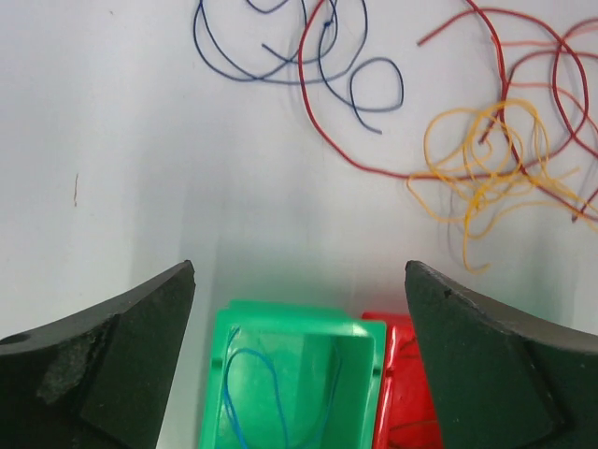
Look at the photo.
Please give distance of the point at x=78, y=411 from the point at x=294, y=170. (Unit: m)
0.267 m.
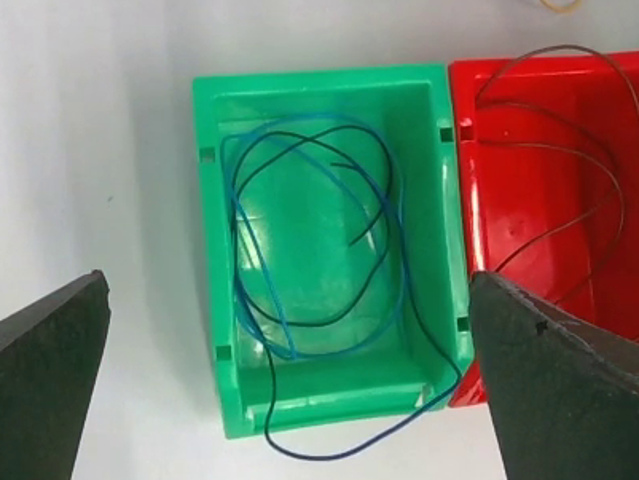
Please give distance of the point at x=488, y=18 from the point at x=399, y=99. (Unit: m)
0.107 m.
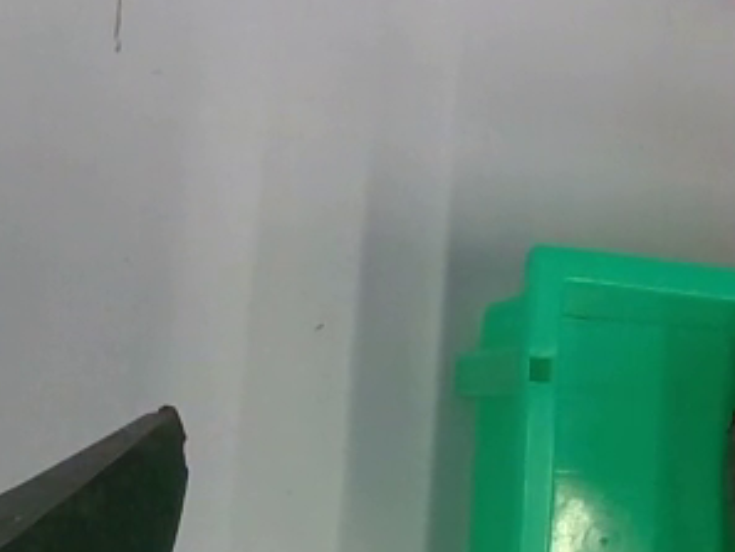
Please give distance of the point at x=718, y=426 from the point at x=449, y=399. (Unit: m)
0.105 m.
